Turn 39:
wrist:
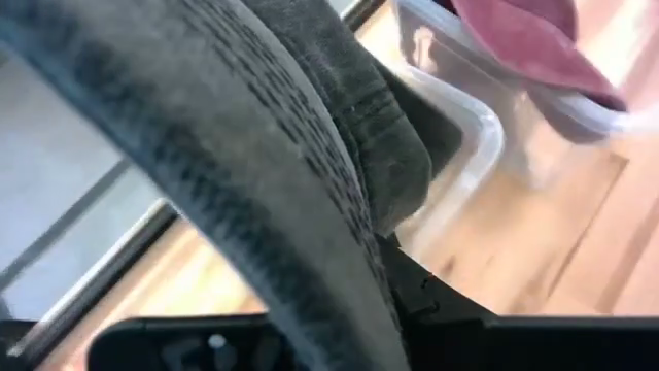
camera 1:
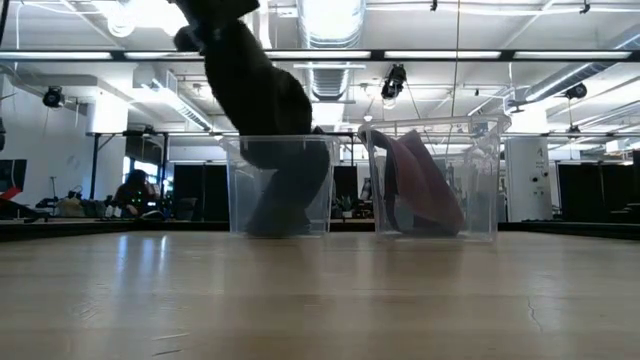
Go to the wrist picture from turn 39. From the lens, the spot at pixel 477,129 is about 31.1 centimeters away.
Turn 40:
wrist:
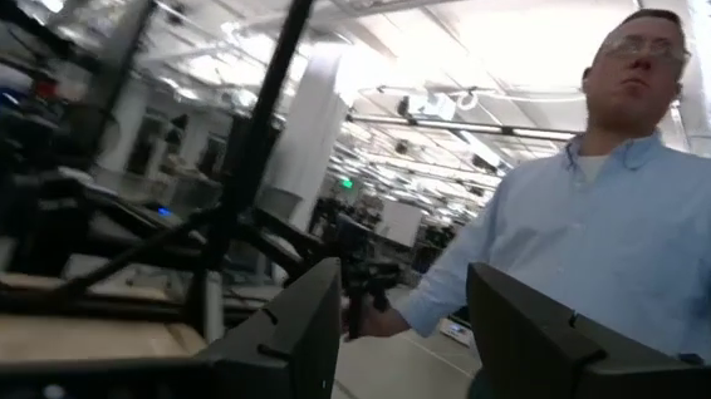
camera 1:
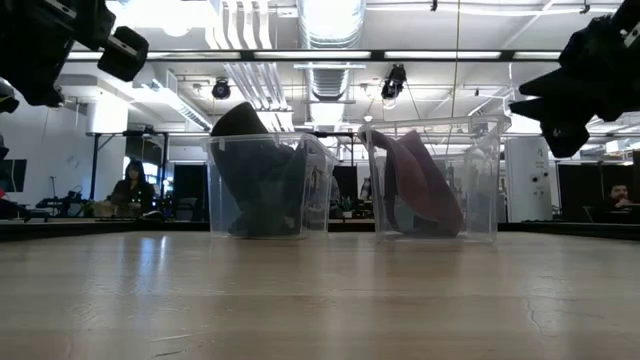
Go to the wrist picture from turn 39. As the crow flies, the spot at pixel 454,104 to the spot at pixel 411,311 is 30.7 centimeters.
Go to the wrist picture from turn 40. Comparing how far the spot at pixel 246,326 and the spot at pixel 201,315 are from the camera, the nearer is the spot at pixel 246,326.
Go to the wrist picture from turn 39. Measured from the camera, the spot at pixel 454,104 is 32.9 centimeters away.
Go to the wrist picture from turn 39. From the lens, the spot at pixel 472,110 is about 31.8 centimeters away.
